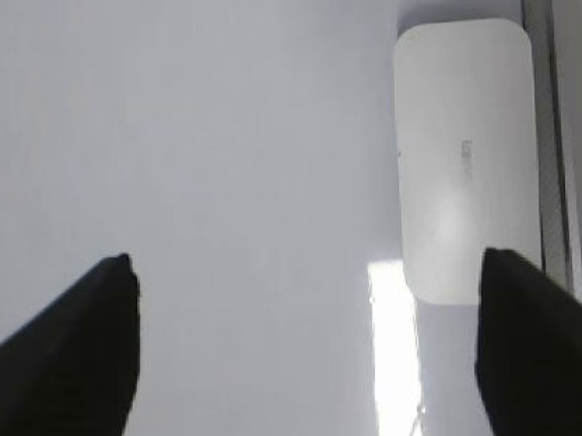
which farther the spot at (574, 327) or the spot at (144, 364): The spot at (144, 364).
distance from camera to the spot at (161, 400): 0.389 metres.
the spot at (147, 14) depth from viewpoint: 0.358 metres.
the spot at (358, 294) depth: 0.356 metres.
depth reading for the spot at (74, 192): 0.382 metres.
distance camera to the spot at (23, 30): 0.374 metres.
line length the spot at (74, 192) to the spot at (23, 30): 0.093 metres.
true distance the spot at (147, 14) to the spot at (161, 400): 0.209 metres.
